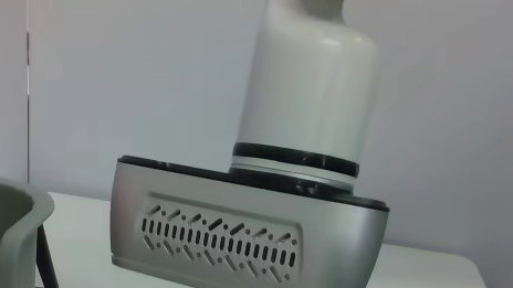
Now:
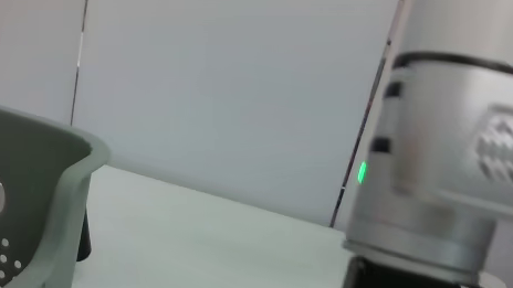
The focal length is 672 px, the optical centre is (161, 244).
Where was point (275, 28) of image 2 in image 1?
[218, 41]
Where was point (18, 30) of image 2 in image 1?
out of view
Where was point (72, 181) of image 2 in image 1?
[14, 242]
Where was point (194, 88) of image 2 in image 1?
[146, 109]
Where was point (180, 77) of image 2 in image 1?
[131, 100]
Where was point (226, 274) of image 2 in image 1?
out of view
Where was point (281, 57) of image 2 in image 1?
[227, 69]
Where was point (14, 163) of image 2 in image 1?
out of view
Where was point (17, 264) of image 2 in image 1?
out of view
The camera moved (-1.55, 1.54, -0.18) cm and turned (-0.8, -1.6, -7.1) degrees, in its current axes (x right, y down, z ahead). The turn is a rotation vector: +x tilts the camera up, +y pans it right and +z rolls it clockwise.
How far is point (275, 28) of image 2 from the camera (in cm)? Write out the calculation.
Match in image 1: (218, 41)
Lens distortion: small
Without the rotation = (218, 41) rotated by (0.8, 1.6, 7.1) degrees = (263, 40)
Shift in x = 263 − 275 = -12 px
Pixels from centre = 263 − 161 = 102 px
Depth = (focal length × move right − pixels from centre × move ahead) ÷ shift = (672 × (-1.55) − 102 × (-0.18)) ÷ (-12) = (-1041.6 − (-18.36)) ÷ (-12) = -1023.24 ÷ (-12) = 85.3 cm
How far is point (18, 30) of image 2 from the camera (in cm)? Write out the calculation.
Match in image 1: out of view, so can't triangulate
Depth by eye ≈ 74.9 cm
